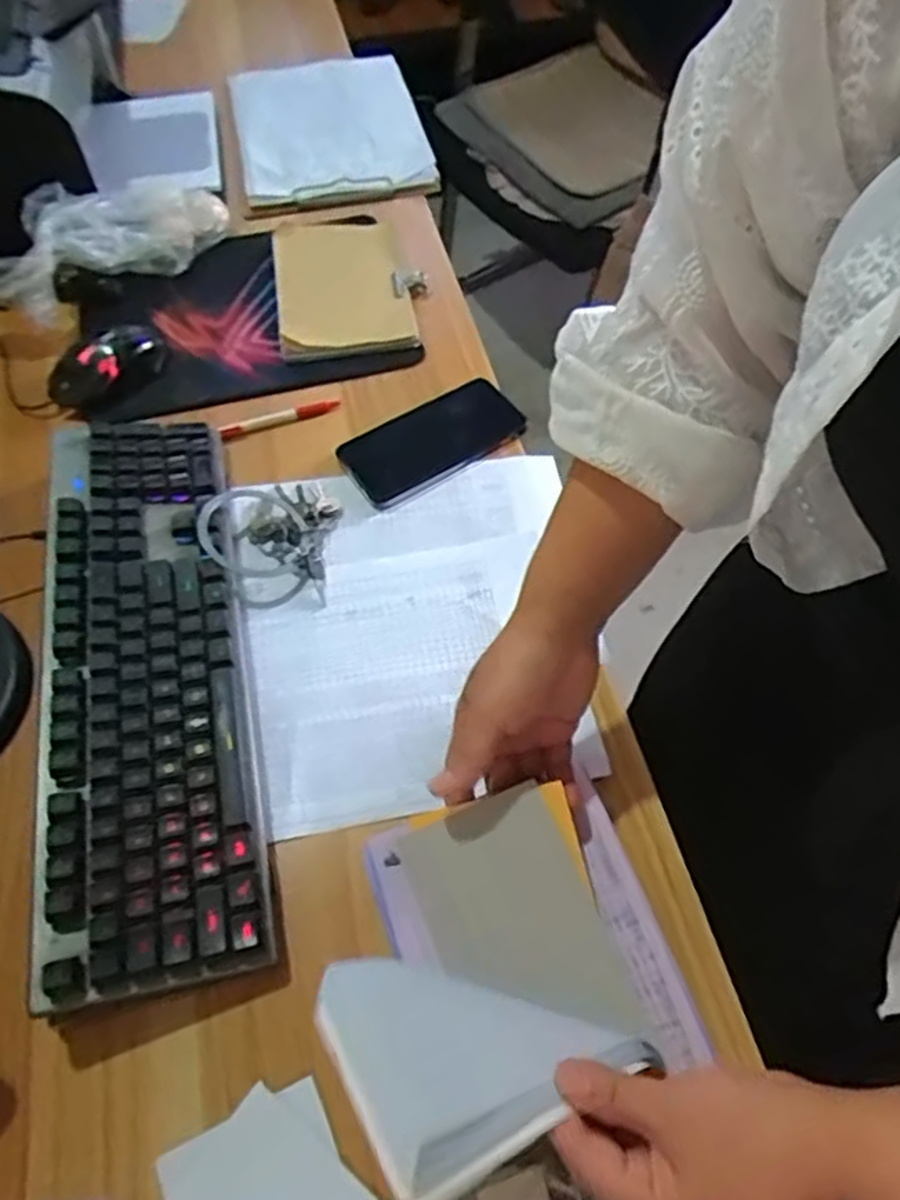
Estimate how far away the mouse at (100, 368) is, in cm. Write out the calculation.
Edge pixels: (47, 392), (164, 342)
Physical span across the line of sight ≈ 11.8 cm
Apparent span = √((164 - 47)² + (392 - 342)²) = 127 px
Focal length ≈ 780 px
Depth = focal length · physical span / apparent span = 780 · 11.8 / 127 = 72.5 cm
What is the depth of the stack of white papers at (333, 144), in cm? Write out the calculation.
Edge pixels: (237, 147), (419, 120)
Physical span across the line of sight ≈ 22.3 cm
Apparent span = √((419 - 237)² + (147 - 120)²) = 184 px
Depth = focal length · physical span / apparent span = 780 · 22.3 / 184 = 94.5 cm
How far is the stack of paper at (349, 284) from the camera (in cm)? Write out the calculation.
Edge pixels: (275, 289), (426, 289)
Physical span across the line of sight ≈ 15.3 cm
Apparent span = 426 - 275 = 151 px
Depth = focal length · physical span / apparent span = 780 · 15.3 / 151 = 79.0 cm
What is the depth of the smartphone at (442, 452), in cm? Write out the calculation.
Edge pixels: (355, 483), (512, 402)
Physical span across the line of sight ≈ 15.4 cm
Apparent span = √((512 - 355)² + (483 - 402)²) = 177 px
Depth = focal length · physical span / apparent span = 780 · 15.4 / 177 = 67.9 cm
